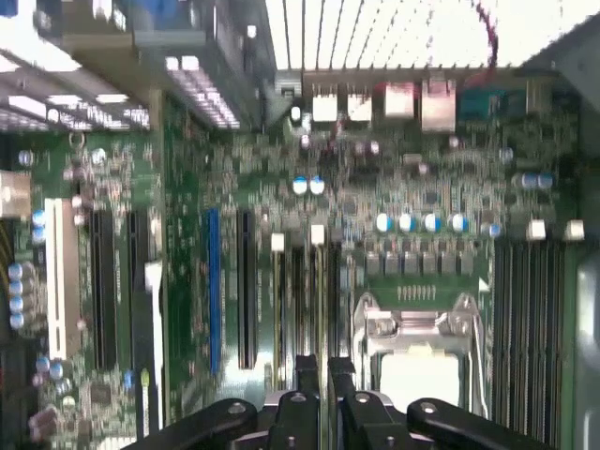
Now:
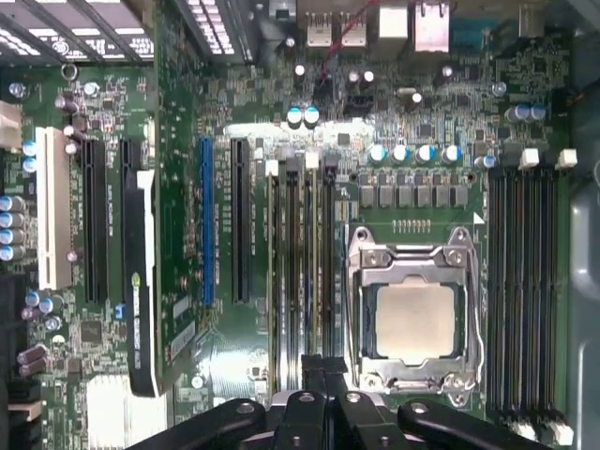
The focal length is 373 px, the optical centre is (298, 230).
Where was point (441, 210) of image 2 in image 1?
[446, 277]
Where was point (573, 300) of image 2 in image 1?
[579, 368]
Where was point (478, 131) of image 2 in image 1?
[484, 199]
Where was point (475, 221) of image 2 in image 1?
[481, 288]
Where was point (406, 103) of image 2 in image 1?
[412, 170]
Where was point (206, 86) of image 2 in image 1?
[212, 153]
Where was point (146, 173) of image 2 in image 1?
[154, 268]
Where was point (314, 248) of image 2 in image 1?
[319, 319]
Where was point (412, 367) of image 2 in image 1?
hidden
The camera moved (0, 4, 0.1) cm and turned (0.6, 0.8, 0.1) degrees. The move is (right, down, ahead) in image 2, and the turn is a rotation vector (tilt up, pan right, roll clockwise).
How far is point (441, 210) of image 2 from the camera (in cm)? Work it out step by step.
Match in image 1: (446, 277)
Lens distortion: small
Corrected for the turn = (446, 277) rotated by (-0.6, -0.8, -0.1) degrees = (440, 280)
Parallax in y = 280 − 210 = 70 px
Pixels from centre = 280 − 230 = 50 px
Depth = (focal length × move down − pixels from centre × move ahead) / parallax = (373 × 4 − 50 × 0.1) / 70 = (1492 − 5) / 70 = 1487 / 70 = 21.2 cm
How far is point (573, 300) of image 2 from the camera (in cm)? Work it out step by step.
Match in image 1: (579, 368)
Lens distortion: small
Corrected for the turn = (579, 368) rotated by (-0.6, -0.8, -0.1) degrees = (572, 371)
Parallax in y = 371 − 300 = 71 px
Pixels from centre = 371 − 230 = 141 px
Depth = (focal length × move down − pixels from centre × move ahead) / parallax = (373 × 4 − 141 × 0.1) / 71 = (1492 − 14.1) / 71 = 1477.9 / 71 = 20.8 cm
